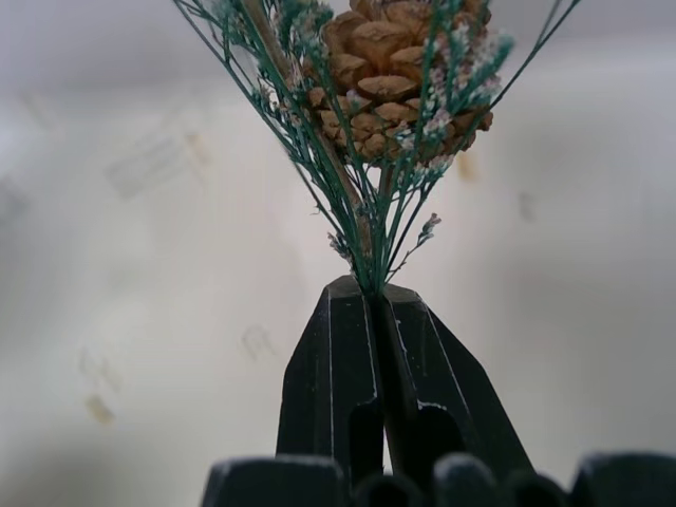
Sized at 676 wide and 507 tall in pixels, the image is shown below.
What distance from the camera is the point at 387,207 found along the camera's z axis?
92 mm

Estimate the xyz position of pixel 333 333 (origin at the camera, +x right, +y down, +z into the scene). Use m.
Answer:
(0.000, 0.014, 0.072)

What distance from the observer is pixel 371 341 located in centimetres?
7.0

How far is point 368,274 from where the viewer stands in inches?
3.58

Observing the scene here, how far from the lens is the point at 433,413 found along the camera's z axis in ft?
0.202

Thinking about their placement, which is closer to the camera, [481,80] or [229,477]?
[229,477]

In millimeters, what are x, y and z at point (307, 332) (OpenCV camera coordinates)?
(-5, 15, 77)

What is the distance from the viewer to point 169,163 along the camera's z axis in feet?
0.843

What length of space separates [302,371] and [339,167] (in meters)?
0.047

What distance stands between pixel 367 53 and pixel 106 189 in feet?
0.745

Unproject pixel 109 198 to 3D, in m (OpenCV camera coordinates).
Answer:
(-0.138, -0.034, 0.256)

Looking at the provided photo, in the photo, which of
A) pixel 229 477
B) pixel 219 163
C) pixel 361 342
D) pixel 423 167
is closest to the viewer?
pixel 229 477

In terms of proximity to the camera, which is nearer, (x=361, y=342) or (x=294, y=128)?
(x=361, y=342)

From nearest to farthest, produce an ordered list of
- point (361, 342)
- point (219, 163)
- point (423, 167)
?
point (361, 342) → point (423, 167) → point (219, 163)

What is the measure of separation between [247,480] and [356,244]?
0.182ft

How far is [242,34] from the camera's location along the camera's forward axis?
0.093 m

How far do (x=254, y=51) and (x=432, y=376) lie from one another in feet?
0.258

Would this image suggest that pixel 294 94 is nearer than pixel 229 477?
No

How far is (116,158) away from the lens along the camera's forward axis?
0.265 metres

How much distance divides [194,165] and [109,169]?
0.059m

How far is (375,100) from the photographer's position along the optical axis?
8.8 cm

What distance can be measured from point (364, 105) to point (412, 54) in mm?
13

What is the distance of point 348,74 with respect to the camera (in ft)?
0.288
